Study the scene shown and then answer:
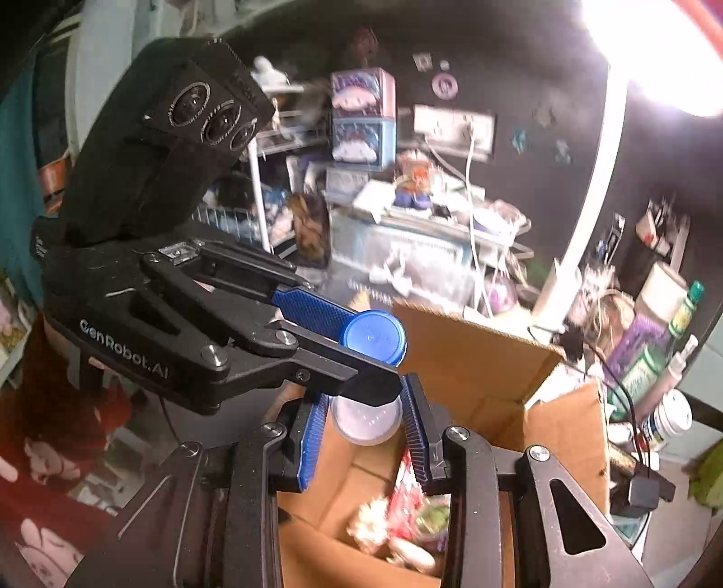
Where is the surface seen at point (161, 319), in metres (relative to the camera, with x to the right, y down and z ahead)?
(-0.053, 0.003, 0.060)

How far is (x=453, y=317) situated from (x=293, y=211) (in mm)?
450

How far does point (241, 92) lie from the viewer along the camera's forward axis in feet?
0.268

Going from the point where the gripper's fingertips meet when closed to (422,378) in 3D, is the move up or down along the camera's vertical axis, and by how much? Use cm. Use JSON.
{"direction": "down", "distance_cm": 2.3}

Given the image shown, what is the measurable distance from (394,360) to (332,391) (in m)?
0.034

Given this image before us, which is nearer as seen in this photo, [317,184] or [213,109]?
[213,109]

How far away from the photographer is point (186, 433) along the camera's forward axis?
278 millimetres

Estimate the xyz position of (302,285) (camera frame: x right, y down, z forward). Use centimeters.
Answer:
(-3.0, -1.2, 14.3)

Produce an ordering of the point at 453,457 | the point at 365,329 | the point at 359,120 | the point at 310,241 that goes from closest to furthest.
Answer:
the point at 453,457
the point at 365,329
the point at 359,120
the point at 310,241

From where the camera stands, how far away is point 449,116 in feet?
1.414

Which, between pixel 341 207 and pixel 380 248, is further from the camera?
pixel 341 207

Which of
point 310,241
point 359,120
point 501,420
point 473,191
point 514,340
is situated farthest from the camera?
point 310,241

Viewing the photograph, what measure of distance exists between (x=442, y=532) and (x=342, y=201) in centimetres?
50.0

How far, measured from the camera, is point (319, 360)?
0.300 ft

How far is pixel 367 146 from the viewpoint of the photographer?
1.313 feet

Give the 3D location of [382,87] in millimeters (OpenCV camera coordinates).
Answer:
(35, -349, 338)

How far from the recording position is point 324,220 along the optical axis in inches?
19.89

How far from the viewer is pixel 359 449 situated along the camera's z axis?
10.81 inches

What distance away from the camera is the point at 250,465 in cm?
6.1

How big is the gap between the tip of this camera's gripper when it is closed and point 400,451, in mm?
191

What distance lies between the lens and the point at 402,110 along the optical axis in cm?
45.5

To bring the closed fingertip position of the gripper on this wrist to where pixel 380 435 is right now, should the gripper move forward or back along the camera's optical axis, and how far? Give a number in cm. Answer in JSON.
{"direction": "back", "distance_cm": 2.1}

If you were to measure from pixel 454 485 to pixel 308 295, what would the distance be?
0.104 m

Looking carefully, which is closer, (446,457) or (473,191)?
(446,457)

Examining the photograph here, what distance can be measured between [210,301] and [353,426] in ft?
0.241

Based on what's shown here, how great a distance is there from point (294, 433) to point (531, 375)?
176 mm

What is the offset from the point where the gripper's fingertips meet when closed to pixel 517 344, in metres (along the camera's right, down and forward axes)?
(0.105, -0.012, 0.037)
